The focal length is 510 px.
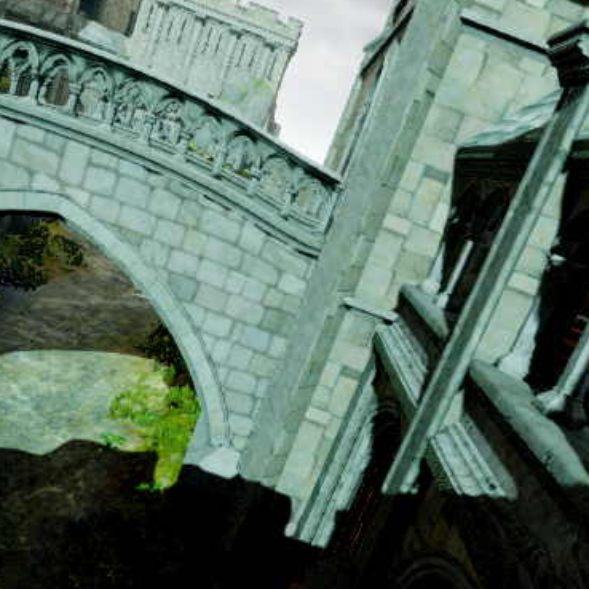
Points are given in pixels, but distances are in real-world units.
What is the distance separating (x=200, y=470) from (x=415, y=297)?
4.90 meters

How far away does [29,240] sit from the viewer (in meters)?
21.2

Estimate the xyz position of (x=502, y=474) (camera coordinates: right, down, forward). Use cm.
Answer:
(175, 151, 453)

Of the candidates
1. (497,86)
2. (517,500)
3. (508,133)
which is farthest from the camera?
(497,86)

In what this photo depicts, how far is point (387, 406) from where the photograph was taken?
8071 millimetres

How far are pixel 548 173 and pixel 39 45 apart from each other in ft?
26.2

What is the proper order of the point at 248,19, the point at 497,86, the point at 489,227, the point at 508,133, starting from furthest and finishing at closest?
the point at 248,19 → the point at 497,86 → the point at 489,227 → the point at 508,133

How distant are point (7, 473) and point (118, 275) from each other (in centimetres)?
1327

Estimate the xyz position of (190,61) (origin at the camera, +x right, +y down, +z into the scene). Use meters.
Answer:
(-9.09, -20.43, 42.91)

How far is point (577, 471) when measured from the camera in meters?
3.54

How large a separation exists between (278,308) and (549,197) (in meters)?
5.09

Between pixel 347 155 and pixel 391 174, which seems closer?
pixel 391 174

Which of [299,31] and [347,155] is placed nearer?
[347,155]

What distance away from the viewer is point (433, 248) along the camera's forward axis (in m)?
8.53

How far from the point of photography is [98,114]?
11208mm

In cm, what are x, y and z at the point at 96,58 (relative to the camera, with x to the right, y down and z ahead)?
(-329, -393, 808)

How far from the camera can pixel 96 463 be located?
36.3ft

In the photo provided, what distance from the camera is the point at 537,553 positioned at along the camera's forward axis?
379cm

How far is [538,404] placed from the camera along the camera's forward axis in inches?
177

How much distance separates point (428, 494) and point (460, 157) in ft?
16.2

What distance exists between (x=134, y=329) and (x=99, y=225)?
918 centimetres

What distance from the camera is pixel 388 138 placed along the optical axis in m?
7.71

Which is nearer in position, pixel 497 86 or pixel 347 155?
pixel 497 86
